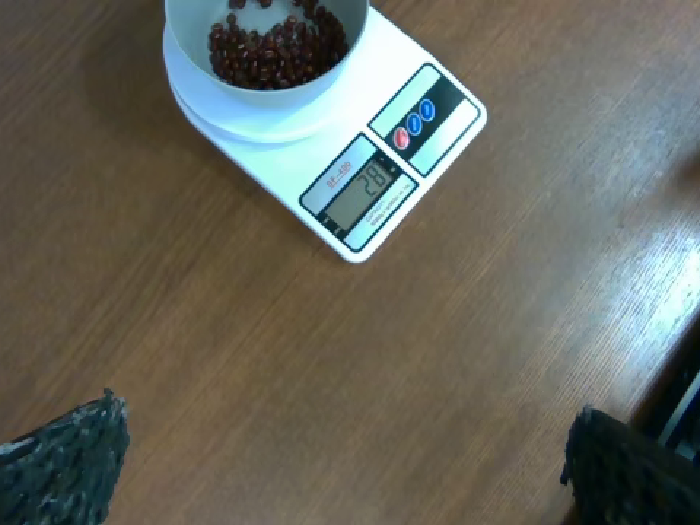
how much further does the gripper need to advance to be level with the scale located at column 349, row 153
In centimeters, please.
26.0 cm ahead.

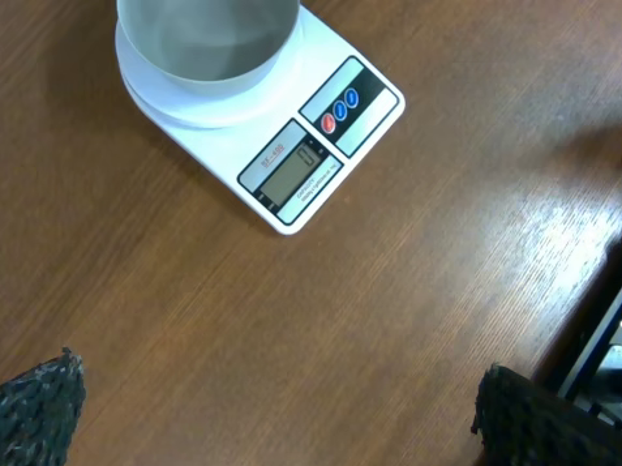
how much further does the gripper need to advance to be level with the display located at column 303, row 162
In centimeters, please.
25.3 cm ahead.

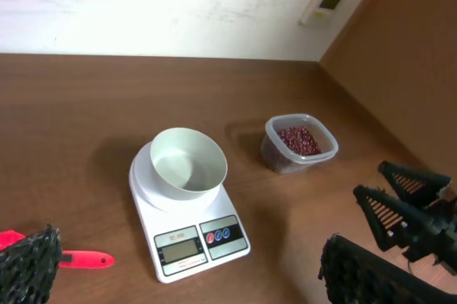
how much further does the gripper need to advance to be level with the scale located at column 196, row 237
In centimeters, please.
24.0 cm ahead.

